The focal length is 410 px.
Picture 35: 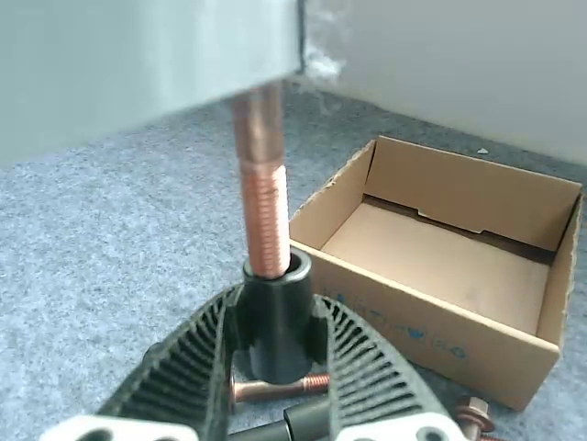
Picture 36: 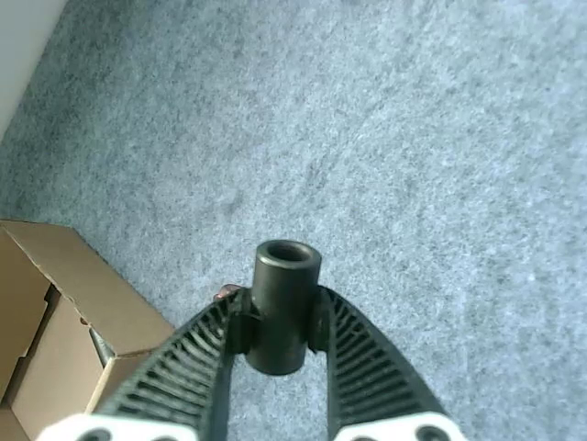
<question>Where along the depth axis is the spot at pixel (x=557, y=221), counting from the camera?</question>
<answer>16.3 centimeters</answer>
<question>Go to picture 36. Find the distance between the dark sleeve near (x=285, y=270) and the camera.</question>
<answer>11.0 centimeters</answer>
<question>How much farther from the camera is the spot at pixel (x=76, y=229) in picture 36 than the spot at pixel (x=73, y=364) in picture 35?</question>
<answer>7.4 centimeters</answer>
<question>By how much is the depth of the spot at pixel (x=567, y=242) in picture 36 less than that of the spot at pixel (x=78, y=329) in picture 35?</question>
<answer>9.7 centimeters</answer>
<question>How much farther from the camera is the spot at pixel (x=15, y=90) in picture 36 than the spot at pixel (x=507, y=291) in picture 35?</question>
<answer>9.7 centimeters</answer>
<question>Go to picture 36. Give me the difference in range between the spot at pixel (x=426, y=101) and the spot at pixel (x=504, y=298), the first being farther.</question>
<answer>2.6 centimeters</answer>
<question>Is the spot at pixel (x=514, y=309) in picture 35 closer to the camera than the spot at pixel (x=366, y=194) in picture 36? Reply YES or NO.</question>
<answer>NO</answer>
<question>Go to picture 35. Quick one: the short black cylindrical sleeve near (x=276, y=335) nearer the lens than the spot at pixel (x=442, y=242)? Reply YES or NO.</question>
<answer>YES</answer>
